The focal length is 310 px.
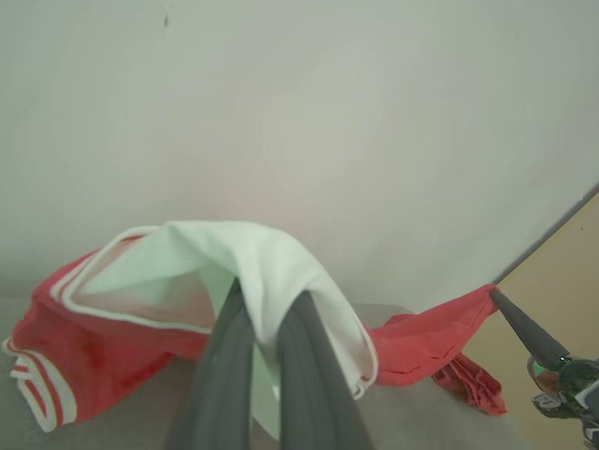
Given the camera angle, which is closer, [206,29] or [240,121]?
[206,29]

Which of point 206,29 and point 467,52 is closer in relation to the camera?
point 206,29

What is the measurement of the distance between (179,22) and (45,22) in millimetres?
122

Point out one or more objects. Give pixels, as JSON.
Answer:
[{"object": "garment", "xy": [102, 355]}]

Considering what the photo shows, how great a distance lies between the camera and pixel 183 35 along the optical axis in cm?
31.0

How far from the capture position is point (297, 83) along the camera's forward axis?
409 millimetres

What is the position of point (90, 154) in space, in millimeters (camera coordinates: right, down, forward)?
(-237, -81, 323)

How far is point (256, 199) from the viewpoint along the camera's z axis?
0.482m

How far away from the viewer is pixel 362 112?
1.605ft

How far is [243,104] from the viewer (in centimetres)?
38.6

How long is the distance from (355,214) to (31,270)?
0.545 meters

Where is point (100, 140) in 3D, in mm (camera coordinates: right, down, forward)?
(-223, -96, 321)

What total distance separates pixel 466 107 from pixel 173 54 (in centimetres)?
52.4

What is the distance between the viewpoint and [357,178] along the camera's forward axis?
0.567m

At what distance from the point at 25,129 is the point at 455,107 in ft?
2.119

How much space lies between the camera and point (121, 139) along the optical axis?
332 millimetres

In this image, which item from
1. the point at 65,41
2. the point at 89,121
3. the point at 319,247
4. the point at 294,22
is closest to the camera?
the point at 65,41

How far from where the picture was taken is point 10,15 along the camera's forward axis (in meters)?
0.228
